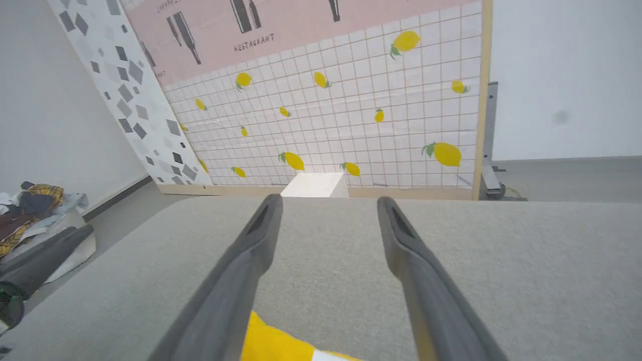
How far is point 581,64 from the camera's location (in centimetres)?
69.0

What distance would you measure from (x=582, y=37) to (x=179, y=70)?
54.91 inches

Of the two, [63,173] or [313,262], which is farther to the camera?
[63,173]

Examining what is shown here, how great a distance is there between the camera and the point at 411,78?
0.74 meters

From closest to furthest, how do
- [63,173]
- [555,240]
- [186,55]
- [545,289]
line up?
1. [545,289]
2. [555,240]
3. [186,55]
4. [63,173]

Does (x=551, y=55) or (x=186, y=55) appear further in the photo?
(x=186, y=55)

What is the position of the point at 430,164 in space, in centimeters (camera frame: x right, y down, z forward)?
(37.4, -5.3, 84.9)

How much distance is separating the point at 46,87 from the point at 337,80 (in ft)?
5.80

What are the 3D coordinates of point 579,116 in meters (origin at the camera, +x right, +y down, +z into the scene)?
(0.824, -0.202, 0.757)

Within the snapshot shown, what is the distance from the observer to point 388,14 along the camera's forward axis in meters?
0.68

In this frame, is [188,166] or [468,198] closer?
[468,198]

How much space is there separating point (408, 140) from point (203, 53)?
0.84m

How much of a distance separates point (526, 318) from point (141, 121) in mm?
1676

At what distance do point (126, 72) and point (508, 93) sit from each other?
1.63 meters

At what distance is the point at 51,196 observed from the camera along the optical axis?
4.618 feet

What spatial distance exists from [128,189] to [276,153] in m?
1.52

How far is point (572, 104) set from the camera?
2.456 feet

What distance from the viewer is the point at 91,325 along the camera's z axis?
1.058 ft

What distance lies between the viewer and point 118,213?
1.65 meters

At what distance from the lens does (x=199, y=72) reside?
3.310 feet

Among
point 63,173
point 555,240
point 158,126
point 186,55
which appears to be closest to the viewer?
point 555,240

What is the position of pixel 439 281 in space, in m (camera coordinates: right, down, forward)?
(0.032, 0.028, 0.068)

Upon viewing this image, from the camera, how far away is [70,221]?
4.863 feet
